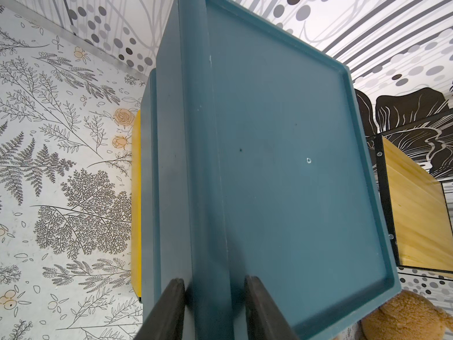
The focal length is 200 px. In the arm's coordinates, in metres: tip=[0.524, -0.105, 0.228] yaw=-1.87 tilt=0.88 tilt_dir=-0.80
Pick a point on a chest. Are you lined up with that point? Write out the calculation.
Chest: at (290, 165)
Spot straight below the gripper: (211, 284)
Error right in the image ≈ 0.063 m
Error up in the image ≈ 0.067 m
Image right, in the arm's axes = (cos(yaw), sin(yaw)) = (cos(-1.87), sin(-1.87)) = (-0.295, -0.956)
Image up, in the arm's axes = (-sin(yaw), cos(yaw)) = (0.956, -0.295)
Move = error right × image right + error up × image up = 0.063 × (-0.295, -0.956) + 0.067 × (0.956, -0.295) = (0.045, -0.080) m
Goal = tip + move = (0.524, -0.105) + (0.045, -0.080) = (0.569, -0.185) m
Distance to move = √(0.045² + (-0.080)²) = 0.092 m
Lined up (within 0.02 m)? 0.092 ≥ 0.02, so no
